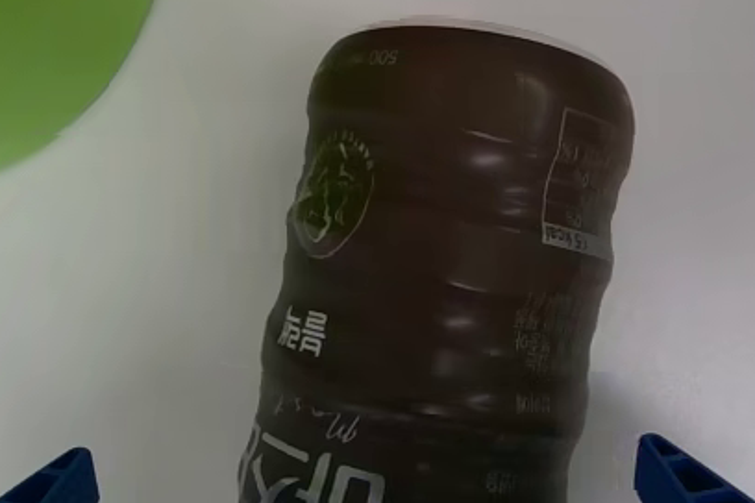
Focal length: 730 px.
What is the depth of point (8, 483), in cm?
20.8
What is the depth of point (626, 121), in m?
0.142
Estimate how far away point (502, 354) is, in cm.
12.6
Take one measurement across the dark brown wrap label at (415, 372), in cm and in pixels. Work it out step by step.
True span ≈ 6.3 cm
Opposite edges: (264, 345), (583, 403)
Span in pixels = √((583 − 264)² + (403 − 345)²) = 324 px
